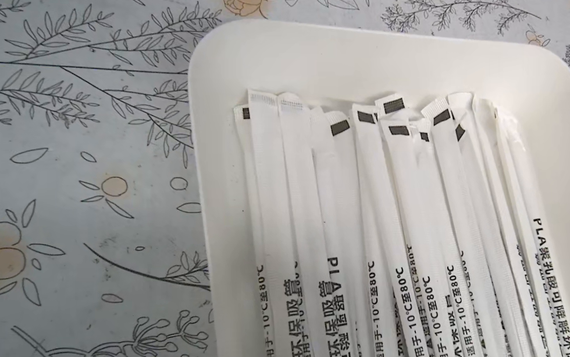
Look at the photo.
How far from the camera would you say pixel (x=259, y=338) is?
Roughly 15.7 centimeters

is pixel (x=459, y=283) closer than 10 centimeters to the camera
No

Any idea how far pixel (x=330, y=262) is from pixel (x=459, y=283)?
Roughly 6.4 centimeters

